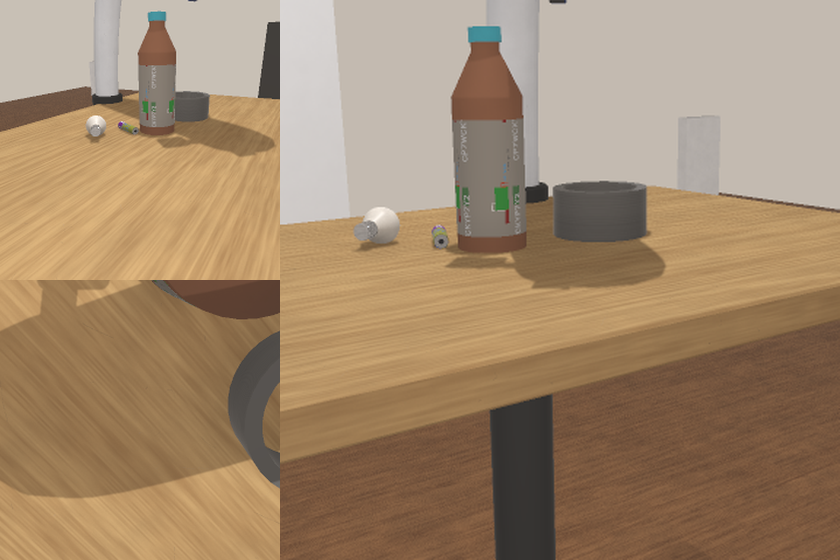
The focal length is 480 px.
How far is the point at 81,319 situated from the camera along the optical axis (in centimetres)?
29.7

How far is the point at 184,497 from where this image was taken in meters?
0.333

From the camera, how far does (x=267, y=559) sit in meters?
0.349

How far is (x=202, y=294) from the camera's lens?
0.151 m

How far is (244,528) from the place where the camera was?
1.120ft

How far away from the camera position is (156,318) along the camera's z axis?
0.298 meters

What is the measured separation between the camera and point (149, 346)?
303 mm
